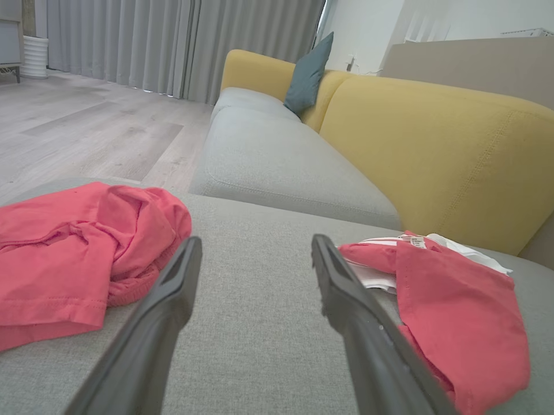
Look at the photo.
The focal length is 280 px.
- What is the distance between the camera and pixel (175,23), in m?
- 3.121m
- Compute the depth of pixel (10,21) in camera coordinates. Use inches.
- 77.2in
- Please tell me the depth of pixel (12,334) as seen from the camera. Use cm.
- 17.6cm
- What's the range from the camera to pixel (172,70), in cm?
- 331.0cm
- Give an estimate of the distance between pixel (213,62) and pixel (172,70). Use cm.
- 50.2cm
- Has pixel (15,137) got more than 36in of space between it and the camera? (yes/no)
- yes
